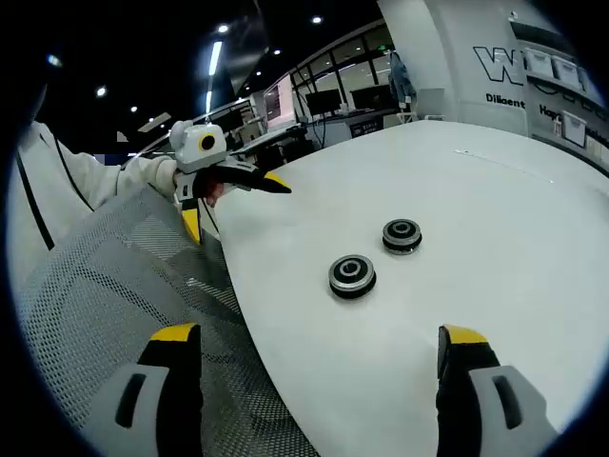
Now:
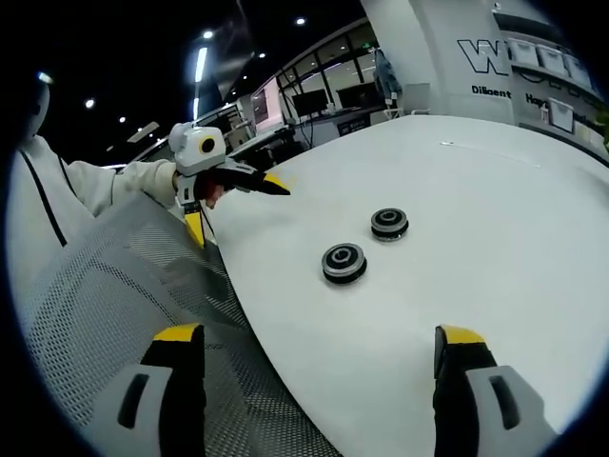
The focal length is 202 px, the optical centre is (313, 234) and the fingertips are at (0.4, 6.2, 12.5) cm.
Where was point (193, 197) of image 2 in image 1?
[192, 194]
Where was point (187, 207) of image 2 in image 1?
[185, 203]
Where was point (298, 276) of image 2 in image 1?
[302, 286]
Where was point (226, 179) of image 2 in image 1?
[227, 177]
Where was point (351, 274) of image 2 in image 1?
[360, 289]
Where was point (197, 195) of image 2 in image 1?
[196, 192]
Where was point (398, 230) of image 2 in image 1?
[410, 244]
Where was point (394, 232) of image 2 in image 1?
[406, 246]
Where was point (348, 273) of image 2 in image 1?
[357, 288]
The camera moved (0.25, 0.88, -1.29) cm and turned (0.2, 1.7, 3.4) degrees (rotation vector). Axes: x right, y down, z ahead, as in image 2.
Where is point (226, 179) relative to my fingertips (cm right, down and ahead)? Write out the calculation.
Same point in image 1: (227, 177)
Lens distortion: small
Without the rotation = (227, 177) rotated by (-0.2, -1.7, -3.4) degrees = (217, 182)
Shift in x = 217 − 226 = -9 px, too small to triangulate
Depth by eye ≈ 28.7 cm
Right of the camera ≈ -13.4 cm
Down from the camera ≈ -8.6 cm
From the fingertips = (right, down, depth) − fingertips = (-13.4, -8.6, 28.7) − (0.4, 6.2, 12.5) = (-13.8, -14.8, 16.2) cm
Between the fingers? no
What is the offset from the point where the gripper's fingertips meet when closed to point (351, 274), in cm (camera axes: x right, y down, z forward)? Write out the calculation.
Same point in image 1: (360, 289)
Lens distortion: small
Without the rotation = (360, 289) rotated by (-0.2, -1.7, -3.4) degrees = (357, 287)
Shift in y = 287 − 274 = 13 px
Pixels from centre = 287 − 234 = 53 px
Depth = (focal length × move down − pixels from centre × move ahead) ÷ shift = (202 × 0.88 − 53 × (-1.29)) ÷ 13 = (177.76 − (-68.37)) ÷ 13 = 246.13 ÷ 13 = 18.9 cm
Right of the camera ≈ 3.7 cm
Down from the camera ≈ 3.8 cm
From the fingertips = (right, down, depth) − fingertips = (3.7, 3.8, 18.9) − (0.4, 6.2, 12.5) = (3.3, -2.4, 6.4) cm
Between the fingers? no
